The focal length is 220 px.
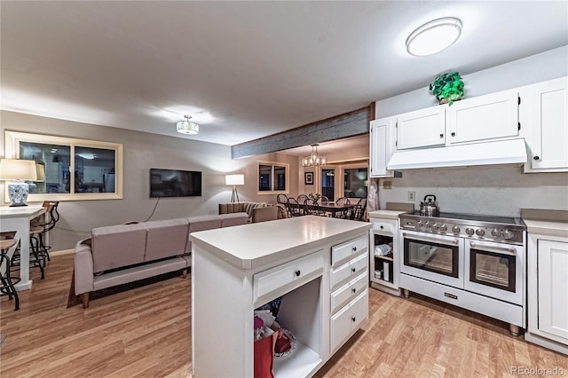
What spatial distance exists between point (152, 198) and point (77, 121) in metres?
1.90

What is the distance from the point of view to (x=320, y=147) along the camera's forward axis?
691cm

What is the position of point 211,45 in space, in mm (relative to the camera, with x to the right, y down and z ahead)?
(-602, -1193, 1826)

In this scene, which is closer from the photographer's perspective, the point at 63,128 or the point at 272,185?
the point at 63,128

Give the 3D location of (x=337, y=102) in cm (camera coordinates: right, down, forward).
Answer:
(75, -120, 305)

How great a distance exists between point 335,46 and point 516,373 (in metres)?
2.68

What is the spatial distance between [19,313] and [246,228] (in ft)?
8.07

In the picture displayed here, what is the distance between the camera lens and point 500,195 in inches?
86.0

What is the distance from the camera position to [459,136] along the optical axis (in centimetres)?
214

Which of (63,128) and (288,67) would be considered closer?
(288,67)

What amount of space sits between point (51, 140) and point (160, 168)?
1.75 meters

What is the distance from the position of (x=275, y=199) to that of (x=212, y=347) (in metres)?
6.56

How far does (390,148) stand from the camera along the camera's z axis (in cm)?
262

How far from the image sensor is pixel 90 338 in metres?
1.77

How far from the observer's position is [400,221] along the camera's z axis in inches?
95.1

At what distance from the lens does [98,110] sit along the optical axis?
11.2ft

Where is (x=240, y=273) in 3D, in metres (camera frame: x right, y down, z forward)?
(-0.20, 0.39, 1.00)

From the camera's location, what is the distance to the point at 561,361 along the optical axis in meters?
1.56

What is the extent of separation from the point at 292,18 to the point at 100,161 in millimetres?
4625

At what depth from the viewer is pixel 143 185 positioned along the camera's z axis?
484cm

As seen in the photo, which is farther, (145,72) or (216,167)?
(216,167)

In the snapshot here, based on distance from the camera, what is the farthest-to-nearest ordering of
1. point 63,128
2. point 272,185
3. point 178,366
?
point 272,185
point 63,128
point 178,366

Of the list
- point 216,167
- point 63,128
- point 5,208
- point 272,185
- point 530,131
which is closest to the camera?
point 530,131
